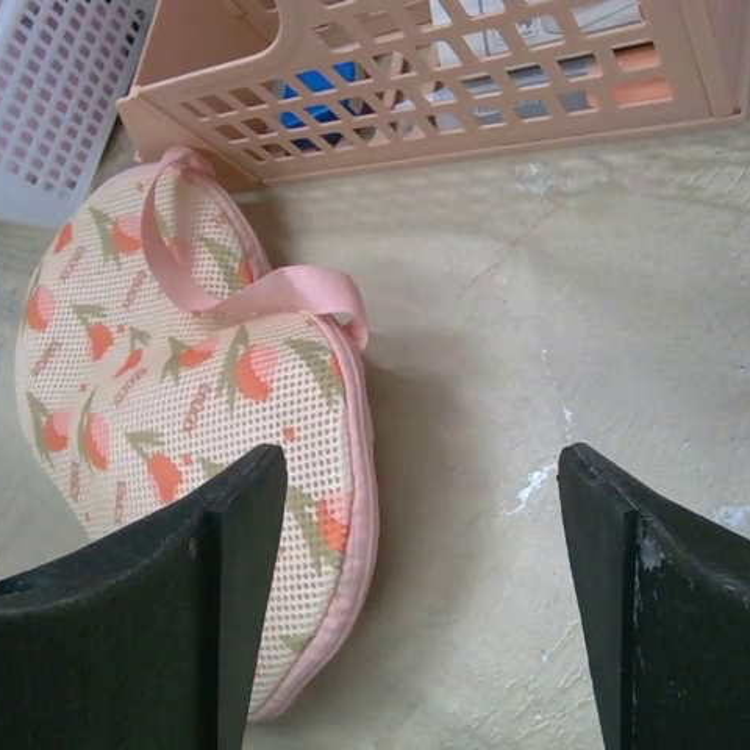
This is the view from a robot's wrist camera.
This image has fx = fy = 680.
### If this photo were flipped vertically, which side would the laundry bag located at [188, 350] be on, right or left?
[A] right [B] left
[B]

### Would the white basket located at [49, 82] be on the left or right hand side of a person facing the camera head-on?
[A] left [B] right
[B]

